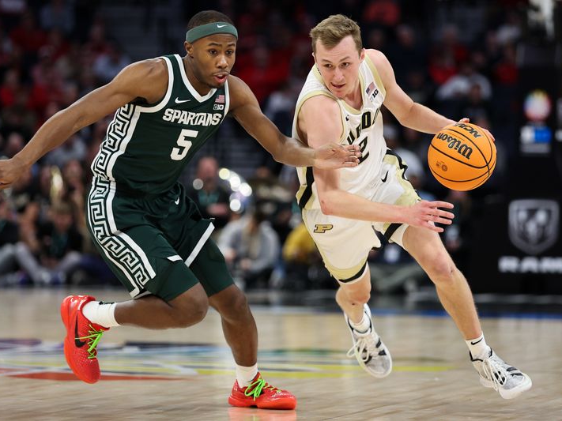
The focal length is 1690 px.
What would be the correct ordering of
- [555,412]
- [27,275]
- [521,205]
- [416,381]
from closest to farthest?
[555,412]
[416,381]
[521,205]
[27,275]

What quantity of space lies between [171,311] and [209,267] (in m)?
0.53

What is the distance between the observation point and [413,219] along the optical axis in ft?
25.6

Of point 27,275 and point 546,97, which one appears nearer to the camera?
point 546,97

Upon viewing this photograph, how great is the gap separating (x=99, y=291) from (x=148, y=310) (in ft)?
42.4

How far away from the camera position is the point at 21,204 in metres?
23.7

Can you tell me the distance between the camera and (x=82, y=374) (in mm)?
8270

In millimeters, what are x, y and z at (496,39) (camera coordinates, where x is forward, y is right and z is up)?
(25103, 3200, 2532)

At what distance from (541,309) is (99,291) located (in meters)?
6.14

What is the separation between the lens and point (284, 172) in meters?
23.6

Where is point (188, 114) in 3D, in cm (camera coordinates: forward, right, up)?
(822, -45, 46)

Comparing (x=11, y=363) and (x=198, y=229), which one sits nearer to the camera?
(x=198, y=229)

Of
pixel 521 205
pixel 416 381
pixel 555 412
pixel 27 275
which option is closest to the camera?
pixel 555 412

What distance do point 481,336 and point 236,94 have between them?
5.70 feet

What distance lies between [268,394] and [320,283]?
515 inches

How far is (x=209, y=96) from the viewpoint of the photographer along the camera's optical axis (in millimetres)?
8305

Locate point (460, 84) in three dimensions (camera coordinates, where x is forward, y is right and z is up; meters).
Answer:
(23.75, 2.52, 1.77)

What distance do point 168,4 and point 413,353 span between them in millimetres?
19198

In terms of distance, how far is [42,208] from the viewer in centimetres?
2367

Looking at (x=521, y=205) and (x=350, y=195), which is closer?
(x=350, y=195)

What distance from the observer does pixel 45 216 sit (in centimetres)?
2347

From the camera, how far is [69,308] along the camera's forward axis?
8.49 m

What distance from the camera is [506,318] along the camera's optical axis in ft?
51.0
